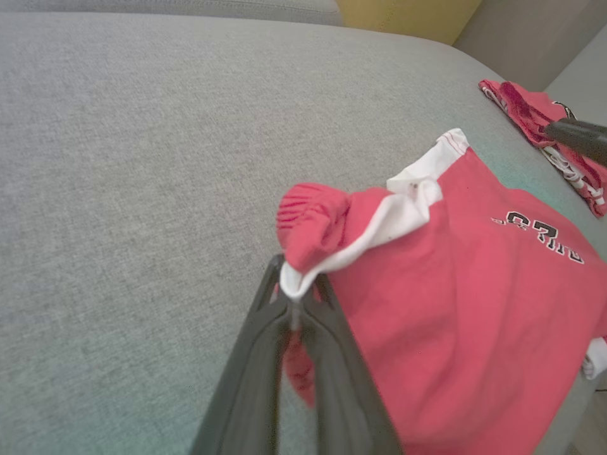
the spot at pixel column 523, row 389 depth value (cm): 13.9
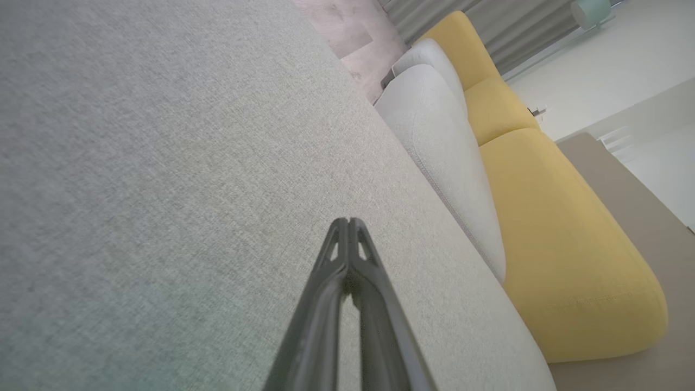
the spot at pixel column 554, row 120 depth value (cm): 183.2
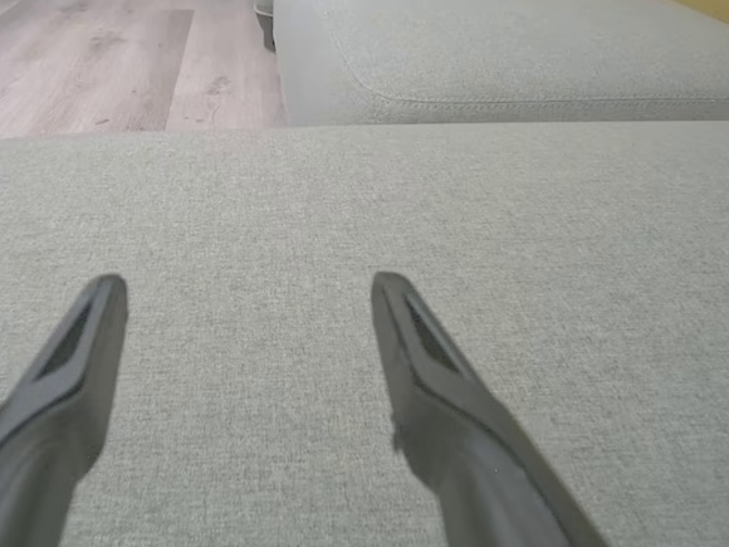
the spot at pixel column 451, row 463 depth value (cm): 7.9
